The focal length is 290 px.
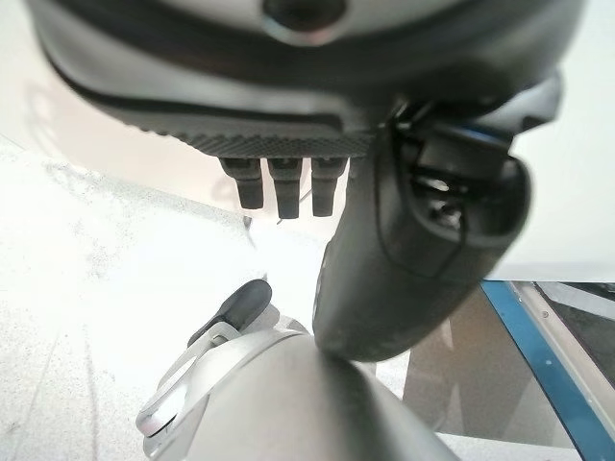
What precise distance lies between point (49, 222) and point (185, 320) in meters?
0.351

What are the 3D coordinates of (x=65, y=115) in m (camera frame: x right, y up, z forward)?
(-0.159, 0.080, 0.185)

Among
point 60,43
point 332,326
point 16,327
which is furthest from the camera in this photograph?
point 16,327

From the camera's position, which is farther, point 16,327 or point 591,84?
point 16,327

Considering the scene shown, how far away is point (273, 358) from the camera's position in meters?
0.135

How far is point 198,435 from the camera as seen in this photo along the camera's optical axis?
115 mm

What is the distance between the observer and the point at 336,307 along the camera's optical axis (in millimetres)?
86

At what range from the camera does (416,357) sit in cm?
77.6

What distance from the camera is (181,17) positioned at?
44 mm

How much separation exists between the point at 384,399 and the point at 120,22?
4.91 inches

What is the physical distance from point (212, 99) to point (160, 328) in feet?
2.385

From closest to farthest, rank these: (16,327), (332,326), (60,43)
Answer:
(60,43)
(332,326)
(16,327)

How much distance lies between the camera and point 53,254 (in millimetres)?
633

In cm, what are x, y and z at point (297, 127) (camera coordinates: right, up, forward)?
(-0.5, 2.5, 6.4)

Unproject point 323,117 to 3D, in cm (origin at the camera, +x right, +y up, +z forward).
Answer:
(0.1, 2.6, 6.1)

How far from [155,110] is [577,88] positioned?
0.141 metres

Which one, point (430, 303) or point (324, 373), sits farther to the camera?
point (324, 373)

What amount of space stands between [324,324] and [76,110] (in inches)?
7.97

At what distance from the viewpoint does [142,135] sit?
0.658ft

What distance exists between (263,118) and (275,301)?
69.2 centimetres

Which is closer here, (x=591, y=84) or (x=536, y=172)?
(x=591, y=84)

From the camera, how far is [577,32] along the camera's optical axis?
85 millimetres

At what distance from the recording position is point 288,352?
132mm
